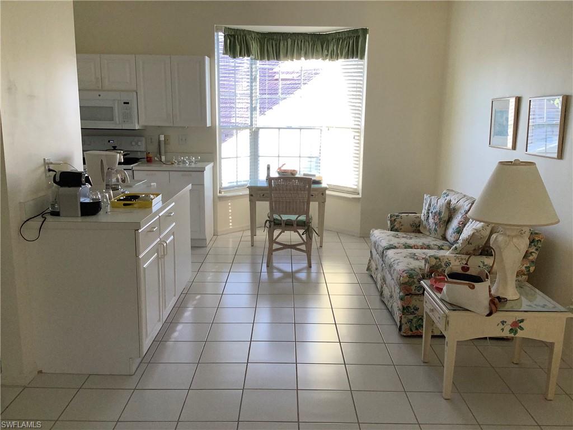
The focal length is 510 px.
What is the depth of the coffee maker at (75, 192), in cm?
300.3
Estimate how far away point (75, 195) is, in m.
2.936
